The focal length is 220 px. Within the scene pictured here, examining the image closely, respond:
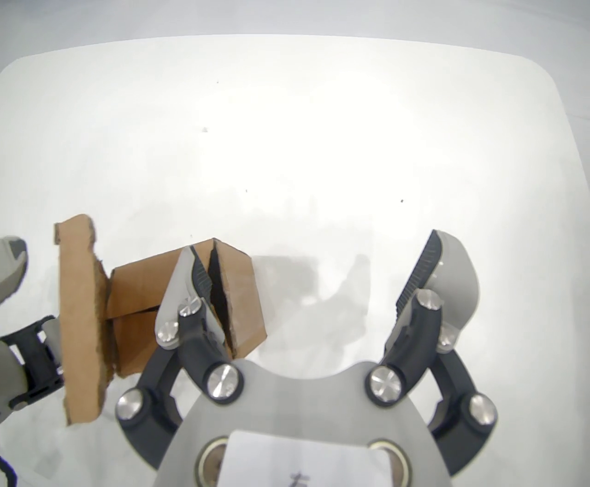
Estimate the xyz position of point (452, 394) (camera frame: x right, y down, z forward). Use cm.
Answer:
(4.9, 5.2, 7.0)

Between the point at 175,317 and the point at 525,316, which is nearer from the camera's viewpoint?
the point at 175,317

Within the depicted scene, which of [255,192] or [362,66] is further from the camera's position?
[362,66]

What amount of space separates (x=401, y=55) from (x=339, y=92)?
0.341ft

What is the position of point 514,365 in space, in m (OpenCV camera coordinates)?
(0.188, 0.118, 0.188)

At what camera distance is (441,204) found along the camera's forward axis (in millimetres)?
234

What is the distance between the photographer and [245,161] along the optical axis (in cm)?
26.1

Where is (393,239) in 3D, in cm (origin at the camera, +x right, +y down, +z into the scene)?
(9.2, 0.5, 22.6)

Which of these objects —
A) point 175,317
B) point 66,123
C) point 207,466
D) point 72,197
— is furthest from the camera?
point 66,123

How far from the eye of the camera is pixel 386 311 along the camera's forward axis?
0.207 meters

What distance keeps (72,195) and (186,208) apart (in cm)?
16.7

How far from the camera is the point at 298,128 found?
0.886ft

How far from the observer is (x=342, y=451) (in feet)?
0.146

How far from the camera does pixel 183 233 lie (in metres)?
0.240

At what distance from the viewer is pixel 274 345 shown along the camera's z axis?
0.203 metres

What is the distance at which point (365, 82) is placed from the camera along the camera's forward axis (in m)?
0.283

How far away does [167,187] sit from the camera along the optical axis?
0.258 metres

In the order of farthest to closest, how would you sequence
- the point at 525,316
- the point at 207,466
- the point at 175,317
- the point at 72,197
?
the point at 72,197, the point at 525,316, the point at 175,317, the point at 207,466

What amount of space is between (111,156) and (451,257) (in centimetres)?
37.9

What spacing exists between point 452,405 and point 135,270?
0.178 m

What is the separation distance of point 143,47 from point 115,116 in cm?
14.4

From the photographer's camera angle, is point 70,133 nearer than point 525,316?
No

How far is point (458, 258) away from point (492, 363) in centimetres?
18.7
